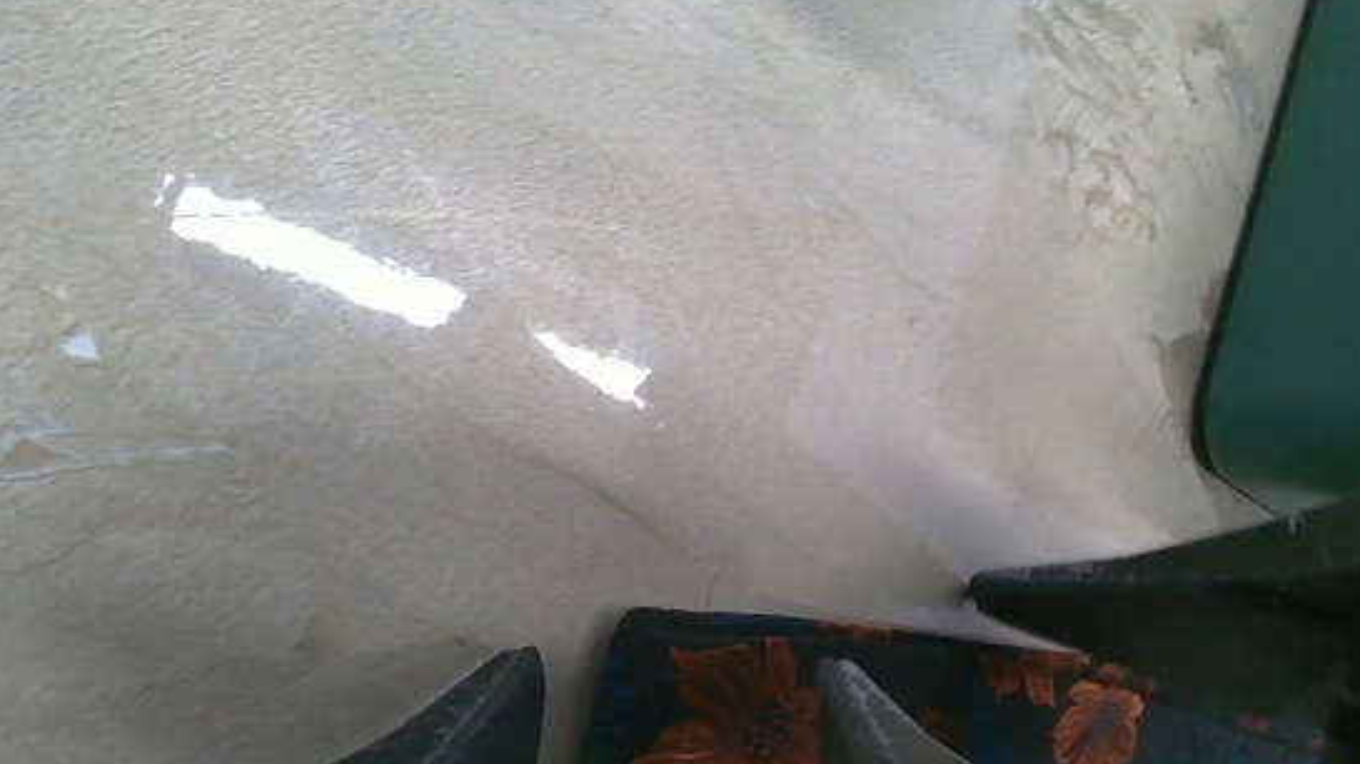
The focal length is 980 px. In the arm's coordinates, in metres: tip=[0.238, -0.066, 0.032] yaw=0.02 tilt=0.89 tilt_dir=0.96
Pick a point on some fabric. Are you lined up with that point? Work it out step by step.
Fabric: pixel (704, 707)
Going straight down, the gripper lands at: (616, 647)
Gap right in the image ≈ 0.013 m
Gap up in the image ≈ -0.011 m
Image right, in the arm's axes = (cos(yaw), sin(yaw)) = (cos(0.02), sin(0.02)) = (1.000, 0.020)
Image up, in the arm's axes = (-sin(yaw), cos(yaw)) = (-0.020, 1.000)
Move = gap right × image right + gap up × image up = 0.013 × (1.000, 0.020) + (-0.011) × (-0.020, 1.000) = (0.013, -0.011) m
New position = tip + move = (0.238, -0.066) + (0.013, -0.011) = (0.251, -0.077) m
Length of the move = √(0.013² + (-0.011)²) = 0.017 m
Lined up (within 0.02 m)? 0.017 < 0.02, so yes
